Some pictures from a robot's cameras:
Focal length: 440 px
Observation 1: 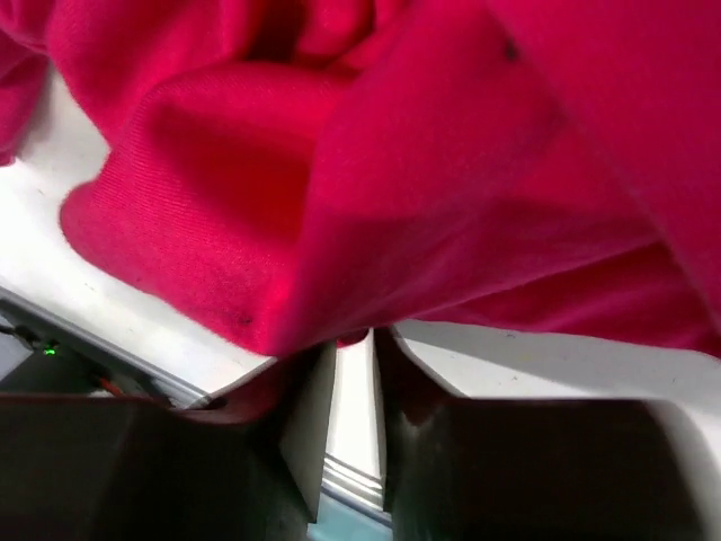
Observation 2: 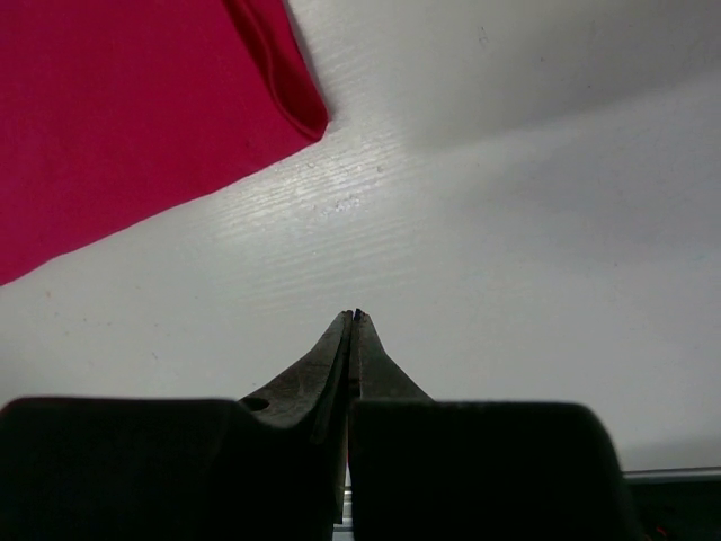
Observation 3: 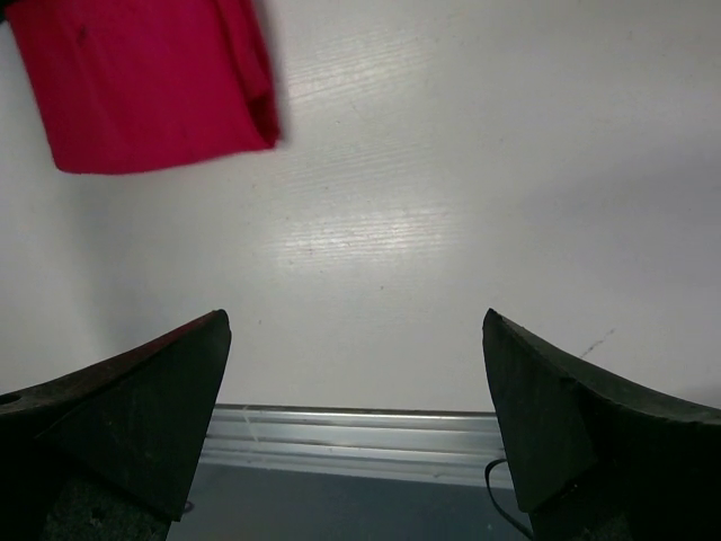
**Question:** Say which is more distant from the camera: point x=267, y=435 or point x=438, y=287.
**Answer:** Point x=267, y=435

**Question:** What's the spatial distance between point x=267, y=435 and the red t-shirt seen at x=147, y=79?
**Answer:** About 0.403 meters

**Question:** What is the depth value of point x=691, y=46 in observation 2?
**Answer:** About 0.156 meters

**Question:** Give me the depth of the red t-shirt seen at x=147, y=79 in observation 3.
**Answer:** About 0.387 meters

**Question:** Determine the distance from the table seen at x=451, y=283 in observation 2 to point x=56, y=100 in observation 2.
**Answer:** About 0.213 meters

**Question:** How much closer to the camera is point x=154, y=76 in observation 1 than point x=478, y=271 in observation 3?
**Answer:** 0.275 meters

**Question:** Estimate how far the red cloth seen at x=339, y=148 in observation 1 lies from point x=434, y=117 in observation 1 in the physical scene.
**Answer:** About 0.014 meters

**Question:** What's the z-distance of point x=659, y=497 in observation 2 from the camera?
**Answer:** About 0.299 meters

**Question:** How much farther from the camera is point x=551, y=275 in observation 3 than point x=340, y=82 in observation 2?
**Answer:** 0.167 meters

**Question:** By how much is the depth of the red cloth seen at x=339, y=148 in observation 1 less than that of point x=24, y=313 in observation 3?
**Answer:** 0.534 meters

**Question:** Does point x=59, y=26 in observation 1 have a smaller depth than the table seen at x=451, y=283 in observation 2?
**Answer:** Yes

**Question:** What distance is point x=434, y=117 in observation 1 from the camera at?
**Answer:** About 0.061 meters

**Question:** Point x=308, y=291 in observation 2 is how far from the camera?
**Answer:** About 0.255 meters

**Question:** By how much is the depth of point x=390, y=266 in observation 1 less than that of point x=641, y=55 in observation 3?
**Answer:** 0.201 meters

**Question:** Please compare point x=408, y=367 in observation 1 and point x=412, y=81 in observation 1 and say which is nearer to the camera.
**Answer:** Point x=412, y=81 in observation 1

